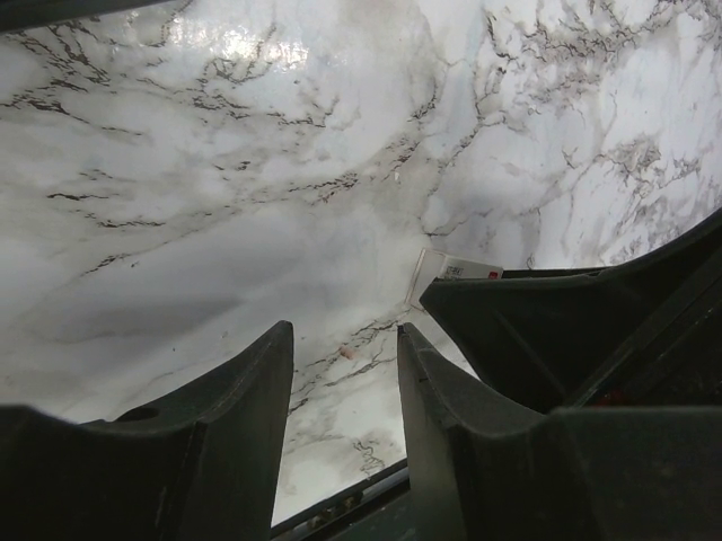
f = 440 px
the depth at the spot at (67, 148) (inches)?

4.4

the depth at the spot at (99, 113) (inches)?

4.5

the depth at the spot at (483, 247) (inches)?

9.9

